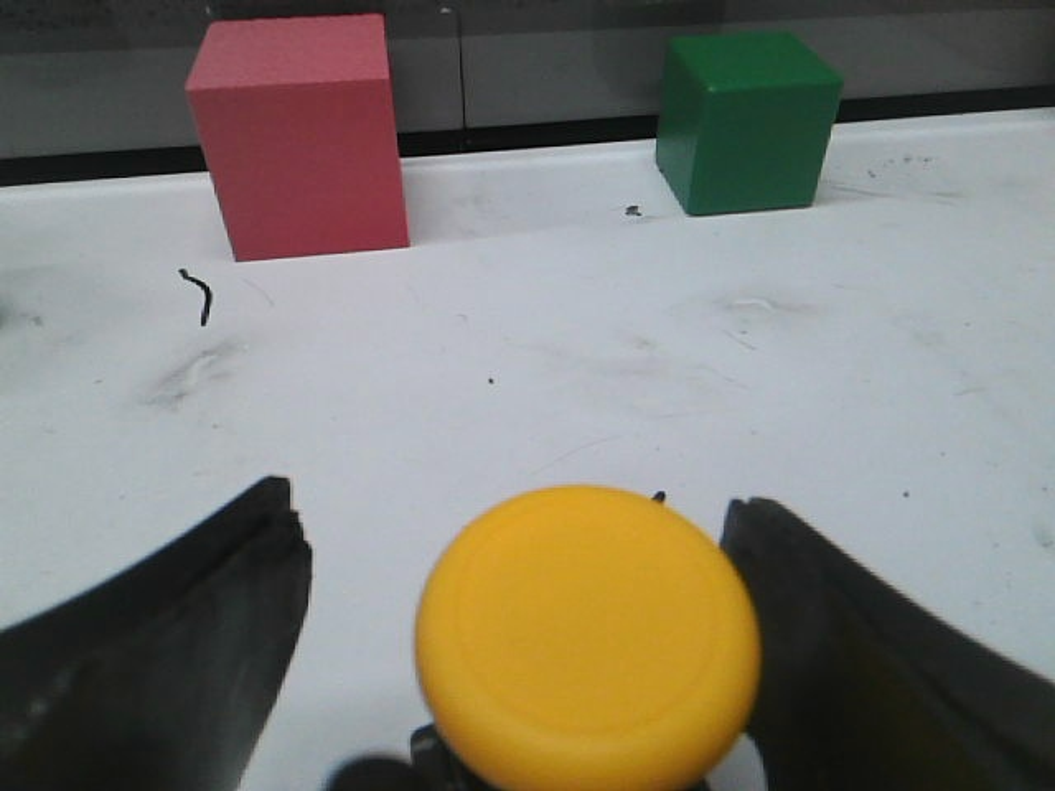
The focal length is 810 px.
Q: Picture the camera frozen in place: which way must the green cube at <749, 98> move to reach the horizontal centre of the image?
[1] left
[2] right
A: [1] left
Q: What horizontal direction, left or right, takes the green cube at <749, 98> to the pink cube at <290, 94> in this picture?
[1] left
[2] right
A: [1] left
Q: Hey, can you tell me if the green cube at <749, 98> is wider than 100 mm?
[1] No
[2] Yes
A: [1] No
